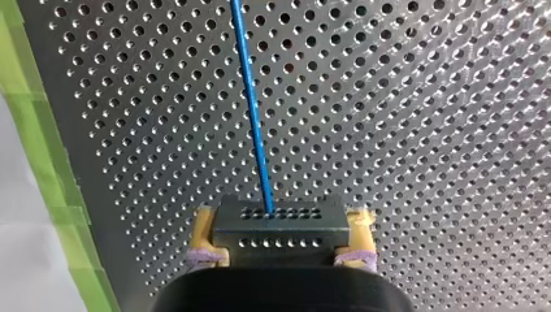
How far into the scene is the point at x=528, y=245, counting from the camera? Measure in cm. Write numbers in words.
forty-two centimetres
The point at x=34, y=96 is less than 60 centimetres from camera, true? (Y/N)
Y
The point at x=373, y=156 is how far from the camera? Measure in cm. Write numbers in words.
thirty-seven centimetres
Is it the point at x=303, y=102 or the point at x=8, y=282 that's farther from the camera?
the point at x=8, y=282
I want to know how far the point at x=525, y=151 is from the camera. Measure in cm. Write numbers in words.
thirty-seven centimetres
Tell me the distance from the viewpoint to the point at x=394, y=42. Measure in cm. Write numbers in words.
thirty-two centimetres
